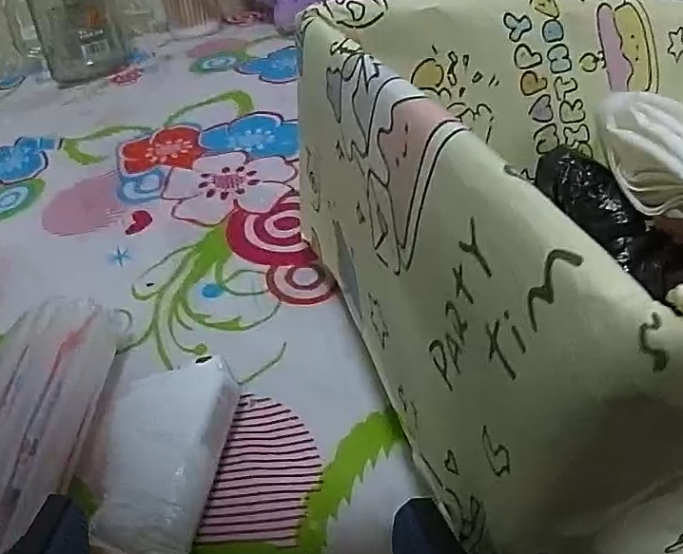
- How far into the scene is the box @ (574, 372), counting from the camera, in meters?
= 0.065
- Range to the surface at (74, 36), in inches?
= 17.3
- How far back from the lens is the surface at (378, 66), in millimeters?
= 114
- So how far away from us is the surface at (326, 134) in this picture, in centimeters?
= 15.0
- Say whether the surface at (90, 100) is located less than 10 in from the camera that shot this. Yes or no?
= No.
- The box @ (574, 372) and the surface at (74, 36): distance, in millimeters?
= 503
